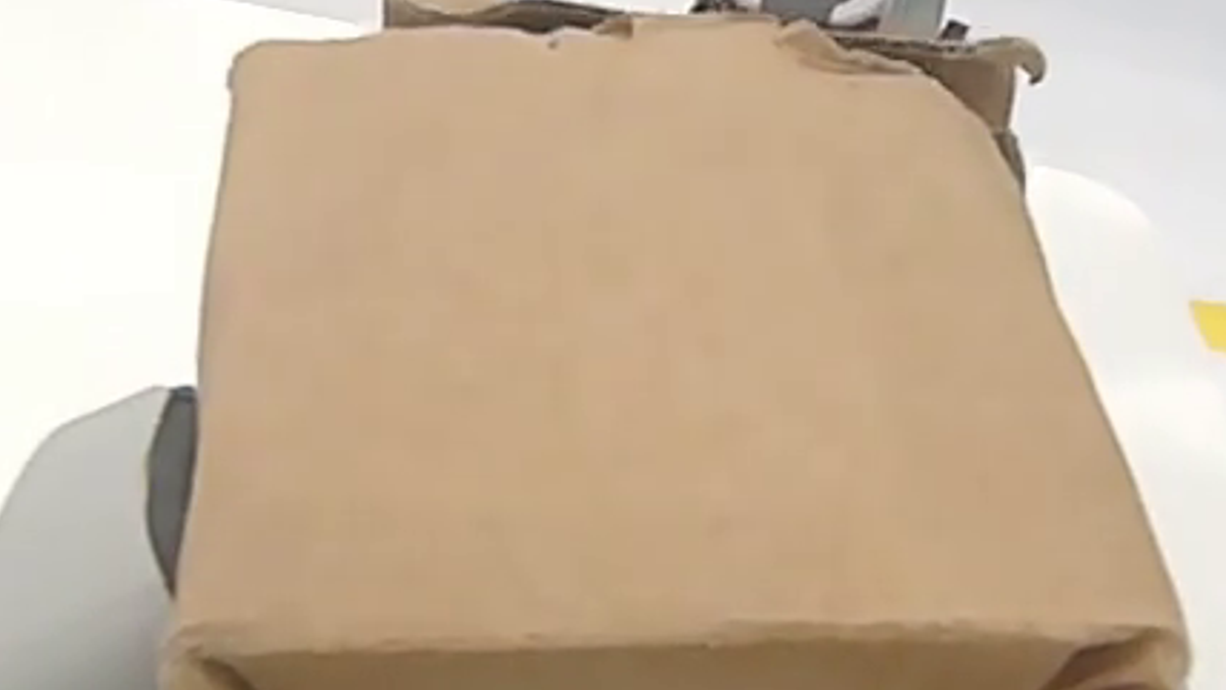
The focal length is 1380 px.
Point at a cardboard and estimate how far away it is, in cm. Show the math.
Position in the image: (668, 491)
Endpoints: (181, 557), (1178, 627)
Size in the image = √((1178 - 181)² + (627 - 557)²) = 999 px
Real size ≈ 7.0 cm
Distance from the camera = focal length × real size / size in the image = 1380 × 7.0 / 999 = 9.7 cm
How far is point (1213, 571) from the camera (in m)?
0.422
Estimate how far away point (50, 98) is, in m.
0.477
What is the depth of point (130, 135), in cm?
47.0
